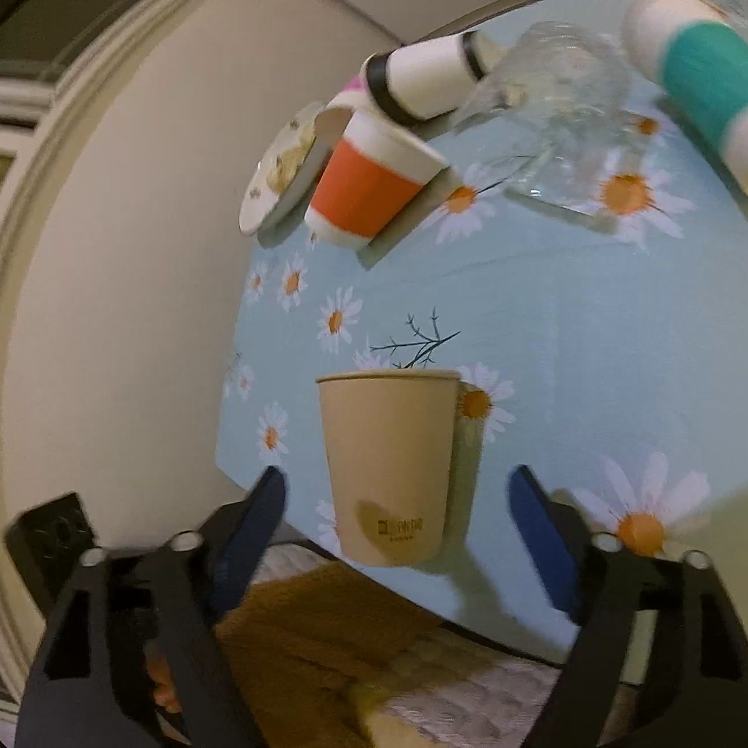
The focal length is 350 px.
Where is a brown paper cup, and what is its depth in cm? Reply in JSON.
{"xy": [389, 422], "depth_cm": 14.3}
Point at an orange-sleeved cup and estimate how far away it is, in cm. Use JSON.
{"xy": [380, 164], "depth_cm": 18.8}
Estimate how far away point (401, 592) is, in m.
0.189
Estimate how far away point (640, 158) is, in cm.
12.0
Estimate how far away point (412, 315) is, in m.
0.219
